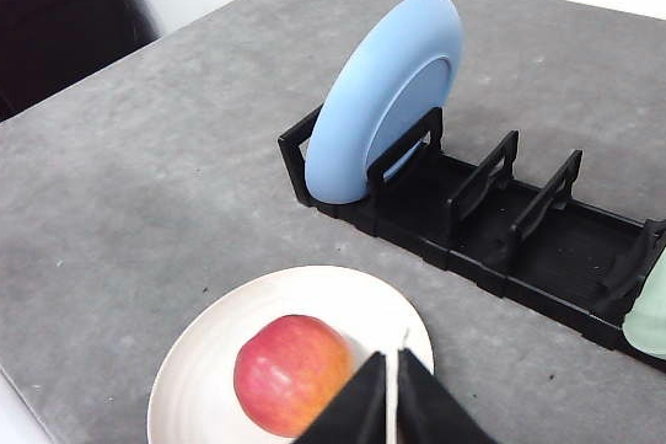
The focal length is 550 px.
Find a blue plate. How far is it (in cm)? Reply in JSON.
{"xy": [397, 76], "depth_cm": 40.5}
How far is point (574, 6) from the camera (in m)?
0.774
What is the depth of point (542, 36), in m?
0.731
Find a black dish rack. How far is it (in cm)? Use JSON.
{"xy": [558, 255], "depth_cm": 46.4}
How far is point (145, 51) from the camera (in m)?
0.851
